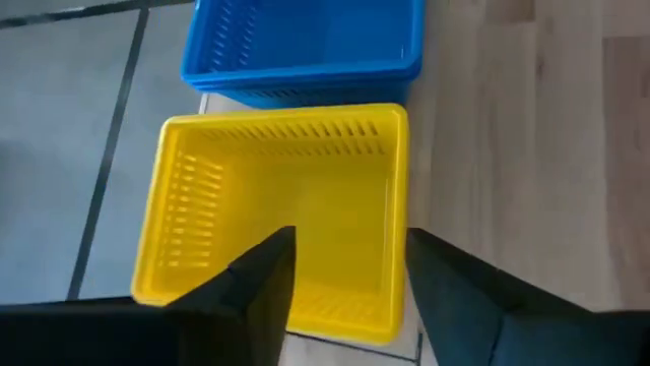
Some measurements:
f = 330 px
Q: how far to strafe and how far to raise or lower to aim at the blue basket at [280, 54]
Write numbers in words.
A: left: fifty-one millimetres, up: sixty-six millimetres
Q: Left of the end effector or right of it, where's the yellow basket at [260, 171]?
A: left
